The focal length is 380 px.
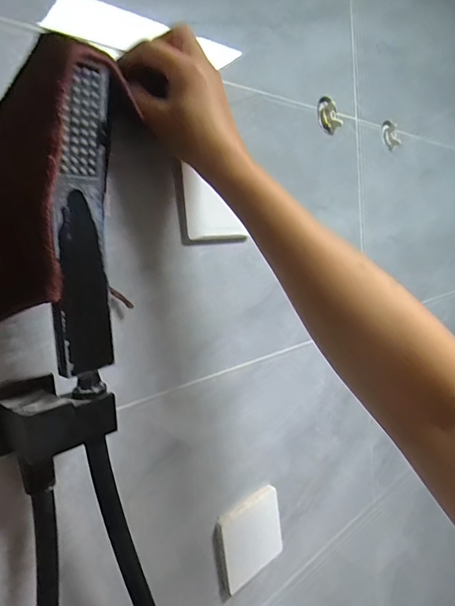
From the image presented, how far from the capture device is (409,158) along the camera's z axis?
2.494ft

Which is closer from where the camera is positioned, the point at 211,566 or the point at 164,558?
the point at 164,558

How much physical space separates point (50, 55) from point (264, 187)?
0.507ft

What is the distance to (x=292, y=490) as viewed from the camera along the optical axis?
49.7 centimetres

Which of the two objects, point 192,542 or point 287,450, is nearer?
point 192,542

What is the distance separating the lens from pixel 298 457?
51.2 cm

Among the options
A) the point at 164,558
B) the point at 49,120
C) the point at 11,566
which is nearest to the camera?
the point at 49,120

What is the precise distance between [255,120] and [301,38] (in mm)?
139

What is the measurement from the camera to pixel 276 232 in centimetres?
28.4

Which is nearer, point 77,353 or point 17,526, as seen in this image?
point 77,353

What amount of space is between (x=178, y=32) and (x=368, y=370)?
30.2cm

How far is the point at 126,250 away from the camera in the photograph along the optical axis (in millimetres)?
338

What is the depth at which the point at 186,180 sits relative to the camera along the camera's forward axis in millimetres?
361

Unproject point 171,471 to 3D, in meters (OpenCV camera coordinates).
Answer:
(-0.056, 0.167, 0.379)

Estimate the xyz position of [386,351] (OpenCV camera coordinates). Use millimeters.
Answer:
(104, 32, 251)

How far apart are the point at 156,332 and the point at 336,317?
173mm

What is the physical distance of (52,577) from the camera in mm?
272

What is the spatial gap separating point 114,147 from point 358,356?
0.831ft

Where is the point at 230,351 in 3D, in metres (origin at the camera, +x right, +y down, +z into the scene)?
(0.003, 0.053, 0.417)

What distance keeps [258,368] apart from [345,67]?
42.9 centimetres

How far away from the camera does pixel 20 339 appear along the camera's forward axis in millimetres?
281

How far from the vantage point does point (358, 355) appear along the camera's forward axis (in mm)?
267

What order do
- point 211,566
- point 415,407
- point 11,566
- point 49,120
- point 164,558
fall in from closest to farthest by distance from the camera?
point 49,120 < point 415,407 < point 11,566 < point 164,558 < point 211,566
